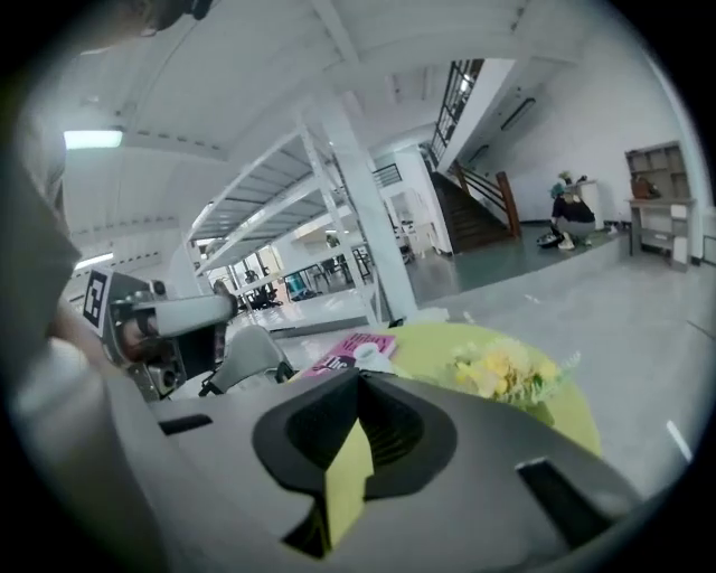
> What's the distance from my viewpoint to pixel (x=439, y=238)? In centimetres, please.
About 339.4 centimetres
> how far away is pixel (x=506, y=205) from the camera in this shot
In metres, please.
About 2.488 metres
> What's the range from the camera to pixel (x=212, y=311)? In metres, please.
About 0.126 metres
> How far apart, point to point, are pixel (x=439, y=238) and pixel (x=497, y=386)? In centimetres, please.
About 370.4 centimetres
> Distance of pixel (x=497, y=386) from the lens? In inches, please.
About 7.9 inches
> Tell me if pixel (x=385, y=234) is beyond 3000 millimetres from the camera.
No
